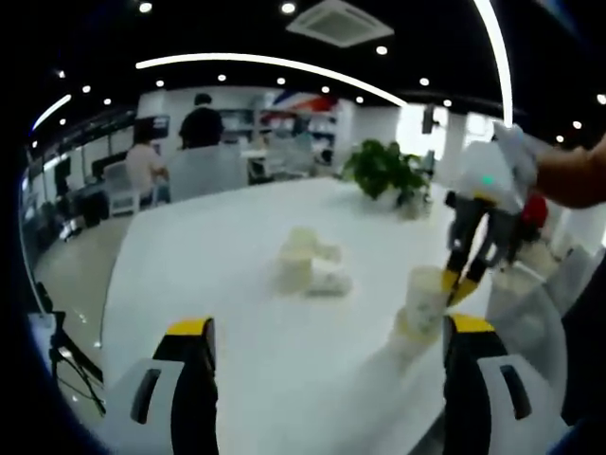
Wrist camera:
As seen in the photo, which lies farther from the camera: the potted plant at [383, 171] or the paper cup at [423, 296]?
potted plant
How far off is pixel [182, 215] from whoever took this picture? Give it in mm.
693
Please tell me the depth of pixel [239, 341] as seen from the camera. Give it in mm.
278
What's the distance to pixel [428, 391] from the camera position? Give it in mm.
207
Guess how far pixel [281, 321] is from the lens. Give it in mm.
331
